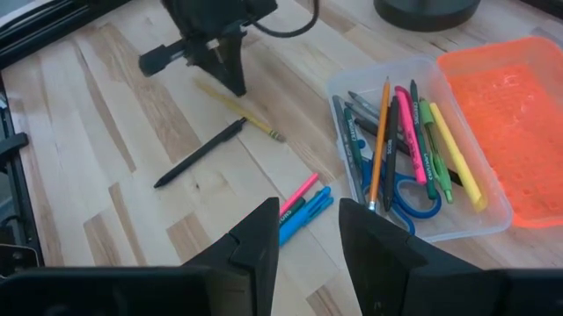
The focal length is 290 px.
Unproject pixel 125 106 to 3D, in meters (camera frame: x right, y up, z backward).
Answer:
(-0.241, 0.081, -0.434)

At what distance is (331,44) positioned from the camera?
43.0 cm

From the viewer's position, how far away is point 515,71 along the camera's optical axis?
1.163 ft

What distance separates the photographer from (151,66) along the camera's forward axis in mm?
309

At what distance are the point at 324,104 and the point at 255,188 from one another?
0.145m

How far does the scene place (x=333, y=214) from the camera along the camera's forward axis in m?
0.312

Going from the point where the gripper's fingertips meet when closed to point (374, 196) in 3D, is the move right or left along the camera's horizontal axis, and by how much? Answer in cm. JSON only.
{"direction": "right", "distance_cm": 8.4}

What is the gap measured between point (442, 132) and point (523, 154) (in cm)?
8.9

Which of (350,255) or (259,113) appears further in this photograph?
(259,113)

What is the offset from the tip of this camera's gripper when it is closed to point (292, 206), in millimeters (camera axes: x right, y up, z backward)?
(0, -34, -208)

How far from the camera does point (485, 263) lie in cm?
26.9

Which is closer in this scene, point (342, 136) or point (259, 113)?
point (342, 136)

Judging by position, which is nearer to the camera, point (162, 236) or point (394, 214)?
point (394, 214)

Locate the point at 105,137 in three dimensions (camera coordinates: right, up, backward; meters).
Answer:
(-0.258, 0.032, -0.413)

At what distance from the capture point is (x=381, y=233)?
0.246 feet

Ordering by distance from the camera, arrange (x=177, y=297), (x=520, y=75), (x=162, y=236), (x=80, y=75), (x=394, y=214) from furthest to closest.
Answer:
1. (x=80, y=75)
2. (x=520, y=75)
3. (x=162, y=236)
4. (x=394, y=214)
5. (x=177, y=297)

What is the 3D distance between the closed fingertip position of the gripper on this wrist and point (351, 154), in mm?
225

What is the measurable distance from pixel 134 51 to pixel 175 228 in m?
0.342

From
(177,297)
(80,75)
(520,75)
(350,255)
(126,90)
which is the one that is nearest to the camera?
(177,297)

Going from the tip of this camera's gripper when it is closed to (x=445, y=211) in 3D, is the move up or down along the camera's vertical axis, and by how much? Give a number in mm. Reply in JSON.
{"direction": "down", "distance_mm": 35}

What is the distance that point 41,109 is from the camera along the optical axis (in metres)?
0.462

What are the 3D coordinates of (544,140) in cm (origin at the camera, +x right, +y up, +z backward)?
(28.8, 2.1, -31.0)

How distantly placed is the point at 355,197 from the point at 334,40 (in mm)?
265

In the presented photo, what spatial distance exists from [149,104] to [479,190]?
437 mm

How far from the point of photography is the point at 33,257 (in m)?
0.325

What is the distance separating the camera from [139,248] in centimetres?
32.7

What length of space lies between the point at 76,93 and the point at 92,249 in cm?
27.8
